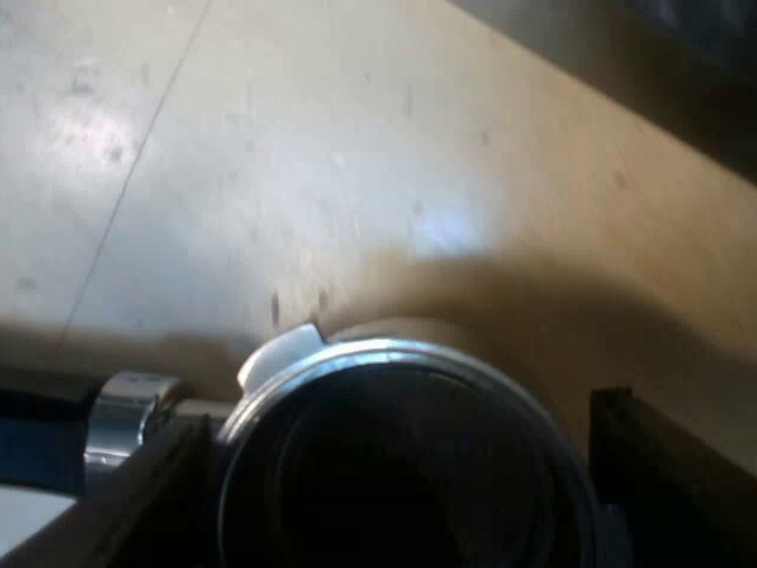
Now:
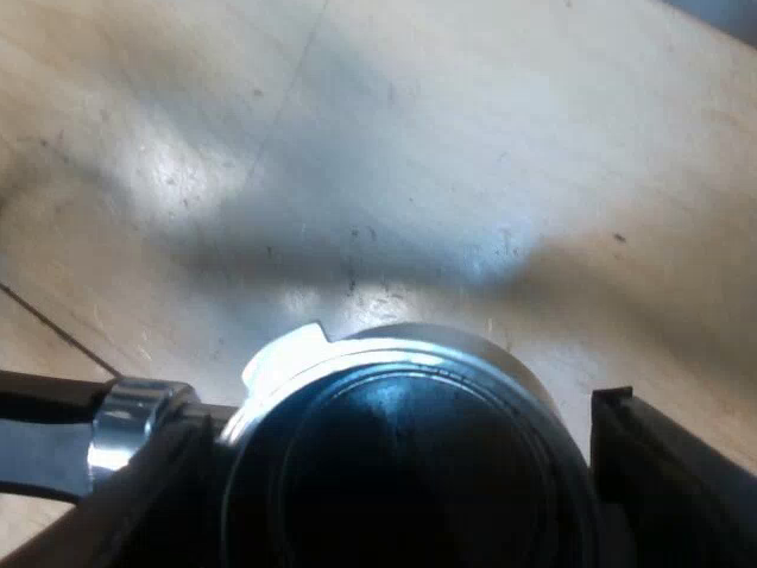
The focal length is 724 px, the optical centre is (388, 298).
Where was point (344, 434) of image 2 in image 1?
moved
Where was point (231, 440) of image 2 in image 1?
moved
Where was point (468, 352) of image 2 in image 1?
moved
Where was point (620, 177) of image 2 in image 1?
hidden
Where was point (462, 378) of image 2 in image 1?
moved
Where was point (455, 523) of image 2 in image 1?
moved
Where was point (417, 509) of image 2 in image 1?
moved
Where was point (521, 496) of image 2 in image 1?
moved
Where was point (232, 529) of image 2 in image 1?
on the gripper
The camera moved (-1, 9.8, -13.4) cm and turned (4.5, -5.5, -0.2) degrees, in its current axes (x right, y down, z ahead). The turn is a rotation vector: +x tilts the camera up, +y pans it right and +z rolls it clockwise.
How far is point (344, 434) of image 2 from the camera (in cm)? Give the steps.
In image 1: it moved, so can't triangulate
Depth ≈ 12.9 cm
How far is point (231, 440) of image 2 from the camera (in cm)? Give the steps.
In image 1: it moved, so can't triangulate
Depth ≈ 11.0 cm
